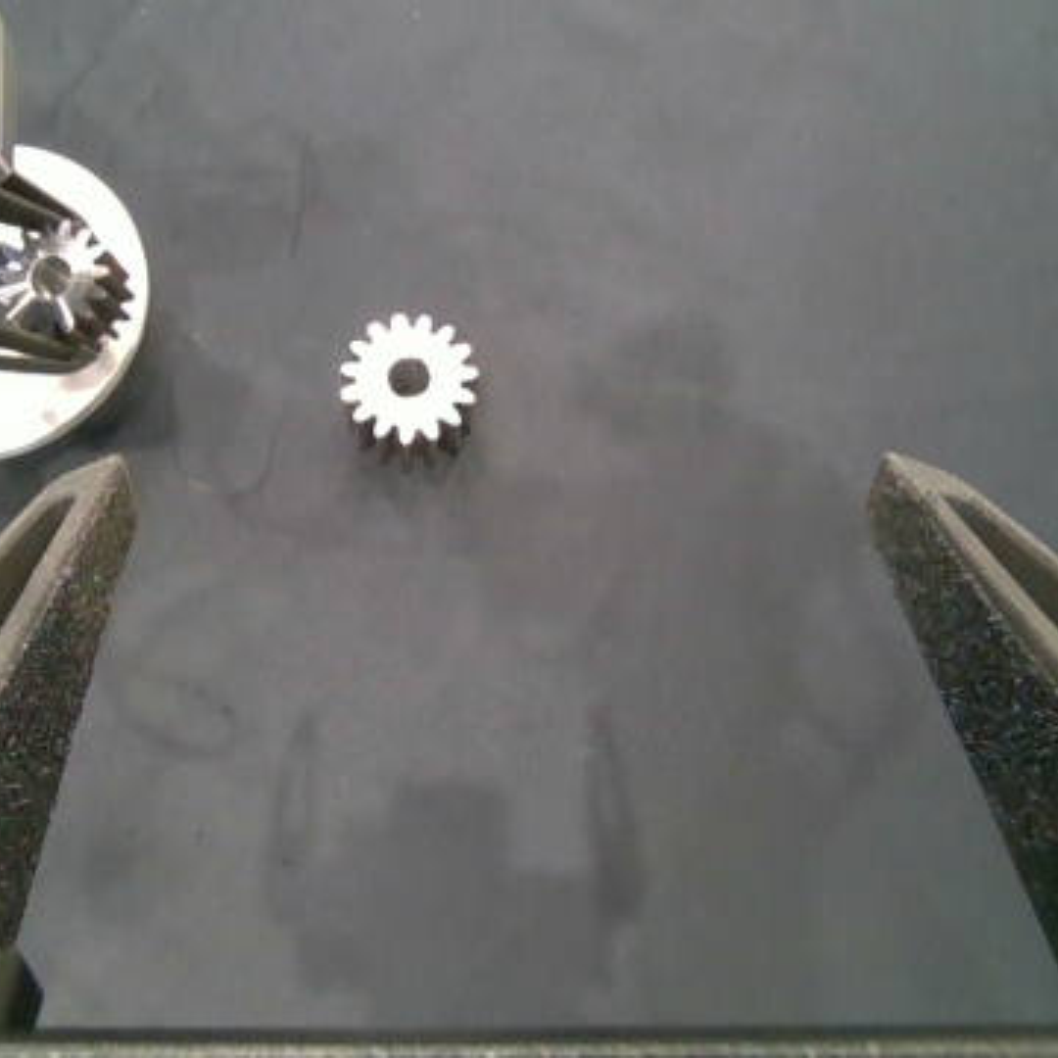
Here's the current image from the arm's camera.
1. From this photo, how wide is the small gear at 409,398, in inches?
1.8 in
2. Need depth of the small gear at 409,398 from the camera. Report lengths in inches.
13.6 in
